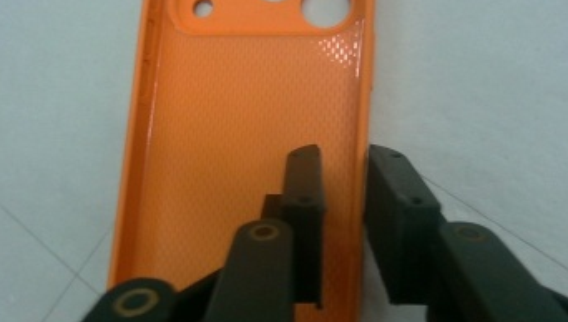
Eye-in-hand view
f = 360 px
So how far away from us is the case @ (241, 126) in this picture? [inches] Digits only.
Answer:
4.1
depth of point (502, 155)
[inches] Digits only.
Answer:
4.1
Is point (382, 224) more than 6 in from where the picture was taken? Return a boolean.
Answer:
false
What is the direct line distance between the case @ (241, 126) and point (477, 191)? [inches] Digits only.
Answer:
2.8
